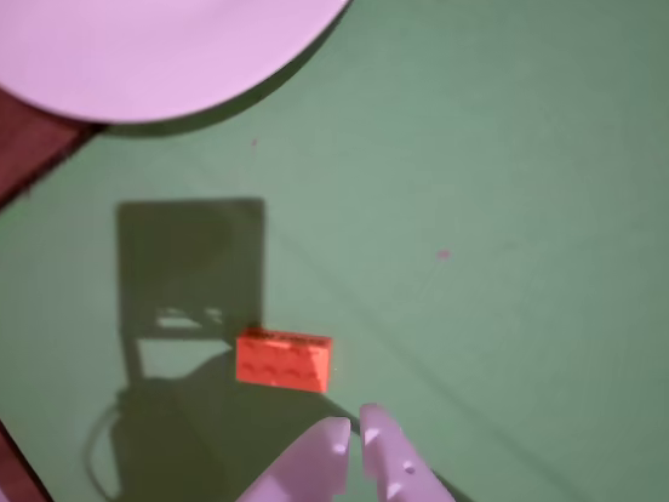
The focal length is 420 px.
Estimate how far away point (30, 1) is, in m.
0.160
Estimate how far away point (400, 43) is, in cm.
14.5
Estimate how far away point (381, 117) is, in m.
0.149
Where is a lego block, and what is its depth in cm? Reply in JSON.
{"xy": [284, 358], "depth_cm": 15.5}
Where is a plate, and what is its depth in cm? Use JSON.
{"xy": [133, 26], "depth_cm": 15.5}
